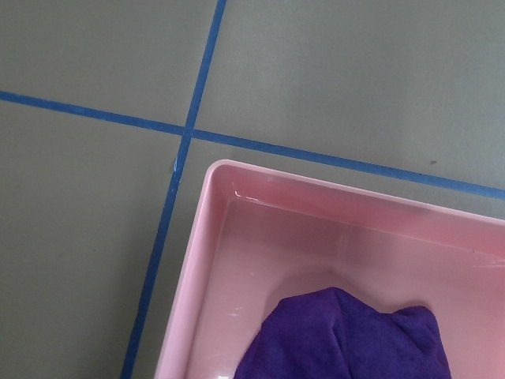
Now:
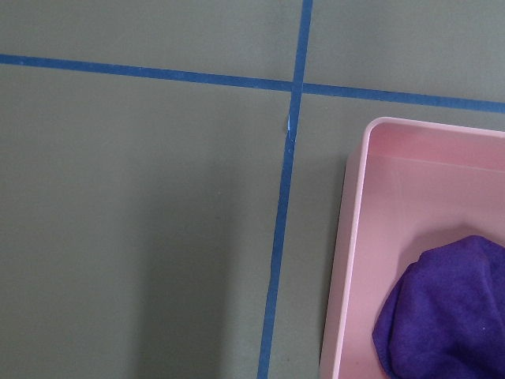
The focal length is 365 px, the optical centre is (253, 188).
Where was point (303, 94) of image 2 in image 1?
[192, 139]
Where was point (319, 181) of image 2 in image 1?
hidden
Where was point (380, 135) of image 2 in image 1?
[235, 179]
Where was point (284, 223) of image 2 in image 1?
[158, 260]
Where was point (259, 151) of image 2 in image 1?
[144, 188]
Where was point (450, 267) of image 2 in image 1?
[302, 316]
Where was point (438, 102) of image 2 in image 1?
[316, 158]
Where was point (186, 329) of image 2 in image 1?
[42, 364]
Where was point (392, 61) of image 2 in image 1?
[277, 118]
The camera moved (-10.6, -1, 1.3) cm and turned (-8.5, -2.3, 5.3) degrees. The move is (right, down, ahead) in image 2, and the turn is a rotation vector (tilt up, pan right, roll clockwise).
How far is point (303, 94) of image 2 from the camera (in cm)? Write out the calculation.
Same point in image 1: (192, 139)
Lens distortion: small
With the camera's turn undone = (192, 139) rotated by (8.5, 2.3, -5.3) degrees = (198, 88)
Parallax in x = 198 - 303 = -105 px
Pixels from centre = 198 - 253 = -55 px
Depth = (focal length * move right - pixels from centre * move ahead) / parallax = (365 * (-10.6) - (-55) * 1.3) / (-105) = (-3869 - (-71.5)) / (-105) = -3797.5 / (-105) = 36.2 cm
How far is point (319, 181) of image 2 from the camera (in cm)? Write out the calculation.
Same point in image 1: hidden, so can't triangulate
Estimated depth ~ 36.0 cm
